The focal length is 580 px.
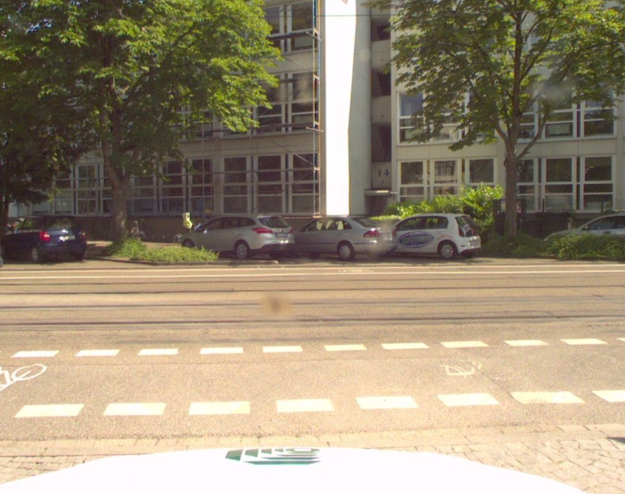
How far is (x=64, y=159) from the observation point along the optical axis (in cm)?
2301

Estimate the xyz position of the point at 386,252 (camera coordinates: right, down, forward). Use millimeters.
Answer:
(2278, 168, 18922)

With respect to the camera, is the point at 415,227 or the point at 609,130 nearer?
the point at 415,227

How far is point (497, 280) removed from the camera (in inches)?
518

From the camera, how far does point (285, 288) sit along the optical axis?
1169cm

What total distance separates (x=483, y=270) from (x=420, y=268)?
1607 millimetres

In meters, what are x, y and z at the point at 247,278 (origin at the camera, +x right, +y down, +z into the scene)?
(-1.59, 0.73, 13.62)

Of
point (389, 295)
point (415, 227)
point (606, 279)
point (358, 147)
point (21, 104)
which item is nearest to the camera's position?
point (389, 295)

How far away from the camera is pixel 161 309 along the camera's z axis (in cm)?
900

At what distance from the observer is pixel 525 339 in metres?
7.28

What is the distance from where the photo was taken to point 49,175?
2285 centimetres

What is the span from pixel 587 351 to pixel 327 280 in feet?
22.6

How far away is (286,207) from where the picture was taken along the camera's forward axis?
2722 cm

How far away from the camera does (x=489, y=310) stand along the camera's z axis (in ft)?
30.2

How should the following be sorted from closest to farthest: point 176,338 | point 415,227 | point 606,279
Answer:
point 176,338 < point 606,279 < point 415,227

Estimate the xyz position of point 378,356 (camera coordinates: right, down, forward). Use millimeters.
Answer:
(694, 1179, 6472)

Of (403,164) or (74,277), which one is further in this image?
(403,164)

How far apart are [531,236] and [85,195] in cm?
2349

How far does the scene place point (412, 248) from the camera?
19.4 meters

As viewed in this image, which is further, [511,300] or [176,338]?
[511,300]

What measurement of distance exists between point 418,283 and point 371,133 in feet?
80.1

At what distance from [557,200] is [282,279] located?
22.7 metres

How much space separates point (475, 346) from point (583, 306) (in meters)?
3.51
